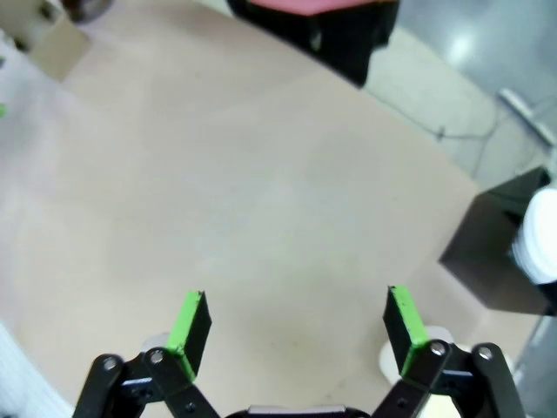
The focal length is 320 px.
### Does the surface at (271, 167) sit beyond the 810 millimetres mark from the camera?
No

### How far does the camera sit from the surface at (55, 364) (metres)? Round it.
0.33 metres

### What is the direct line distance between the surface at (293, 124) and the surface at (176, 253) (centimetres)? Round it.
21 centimetres

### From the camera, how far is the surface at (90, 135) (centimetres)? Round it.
38 centimetres

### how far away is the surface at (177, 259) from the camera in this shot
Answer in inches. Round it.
14 inches

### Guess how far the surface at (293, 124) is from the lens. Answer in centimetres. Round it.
38 centimetres

